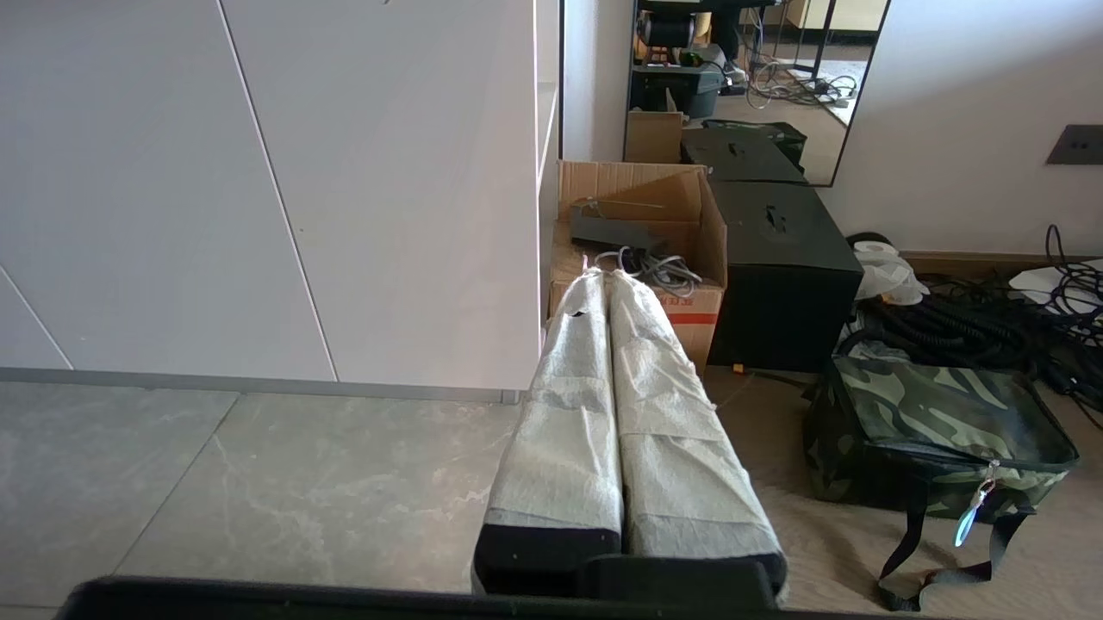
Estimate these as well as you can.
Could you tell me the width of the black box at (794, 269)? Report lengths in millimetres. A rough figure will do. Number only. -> 234
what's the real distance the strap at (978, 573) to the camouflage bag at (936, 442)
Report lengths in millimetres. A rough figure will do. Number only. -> 203
